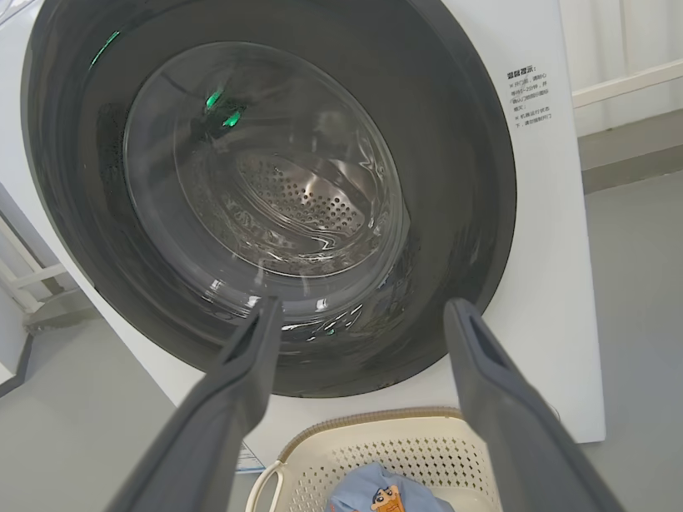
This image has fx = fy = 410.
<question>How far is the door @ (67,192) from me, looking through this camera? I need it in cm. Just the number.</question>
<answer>41.8</answer>
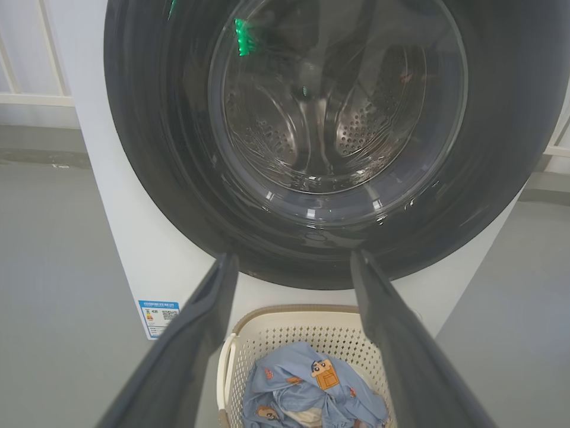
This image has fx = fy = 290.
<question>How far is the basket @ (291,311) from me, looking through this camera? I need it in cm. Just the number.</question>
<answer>50.0</answer>
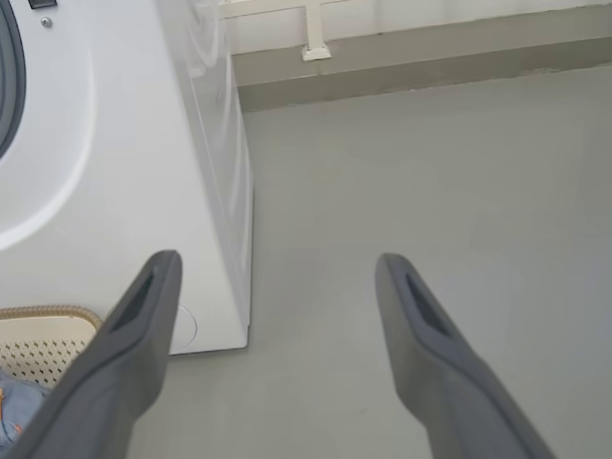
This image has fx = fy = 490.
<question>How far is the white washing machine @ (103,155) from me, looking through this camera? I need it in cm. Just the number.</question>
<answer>42.4</answer>
